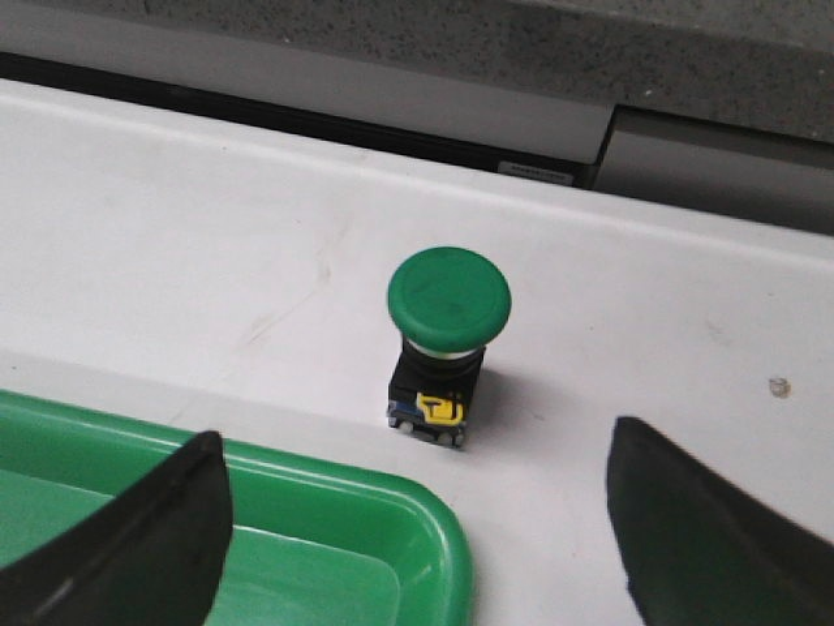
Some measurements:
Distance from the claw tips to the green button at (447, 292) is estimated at 0.08 meters.
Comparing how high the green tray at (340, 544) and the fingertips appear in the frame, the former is lower.
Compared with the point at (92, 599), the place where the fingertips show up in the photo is higher.
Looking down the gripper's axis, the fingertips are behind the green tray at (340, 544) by 0.08 meters.
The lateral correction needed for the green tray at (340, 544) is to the left.
